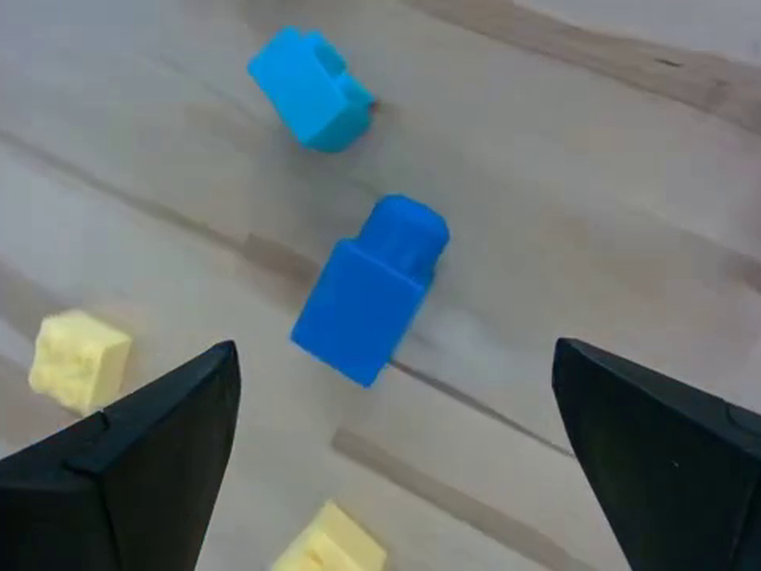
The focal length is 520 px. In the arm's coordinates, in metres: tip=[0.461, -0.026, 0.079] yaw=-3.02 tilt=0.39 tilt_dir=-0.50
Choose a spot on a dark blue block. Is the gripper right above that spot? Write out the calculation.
Dark blue block: pixel (368, 289)
Where the gripper would land: (459, 304)
Error right in the picture ~ -0.024 m
Error up in the picture ~ 0.010 m
Picture right, in the arm's axes = (cos(yaw), sin(yaw)) = (cos(-3.02), sin(-3.02)) = (-0.993, -0.121)
Picture up, in the arm's axes = (-sin(yaw), cos(yaw)) = (0.121, -0.993)
Move = error right * picture right + error up * picture up = -0.024 * (-0.993, -0.121) + 0.010 * (0.121, -0.993) = (0.025, -0.007) m
Goal = tip + move = (0.461, -0.026) + (0.025, -0.007) = (0.486, -0.033) m
Length of the move = sqrt(0.025**2 + (-0.007)**2) = 0.026 m
Lined up (within 0.02 m)? 0.026 >= 0.02, so no
